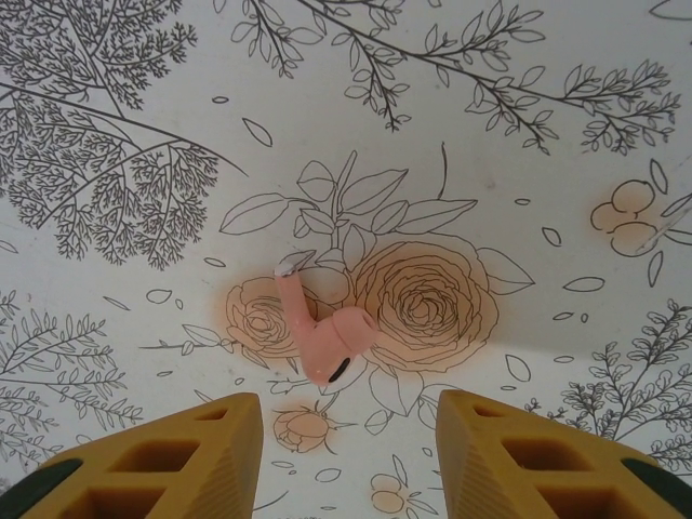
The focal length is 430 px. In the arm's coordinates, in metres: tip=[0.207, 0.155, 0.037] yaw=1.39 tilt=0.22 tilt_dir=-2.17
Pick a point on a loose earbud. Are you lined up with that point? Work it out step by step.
Loose earbud: pixel (321, 344)
Going straight down, the gripper lands at: (366, 352)
Error right in the picture: about -0.013 m
Error up in the picture: about 0.002 m
Picture right, in the arm's axes = (cos(yaw), sin(yaw)) = (cos(1.39), sin(1.39)) = (0.180, 0.984)
Picture up, in the arm's axes = (-sin(yaw), cos(yaw)) = (-0.984, 0.180)
Move = error right * picture right + error up * picture up = -0.013 * (0.180, 0.984) + 0.002 * (-0.984, 0.180) = (-0.004, -0.012) m
New position = tip + move = (0.207, 0.155) + (-0.004, -0.012) = (0.203, 0.143) m
Length of the move = sqrt((-0.004)^2 + (-0.012)^2) = 0.013 m
Lined up (within 0.02 m)? 0.013 < 0.02, so yes
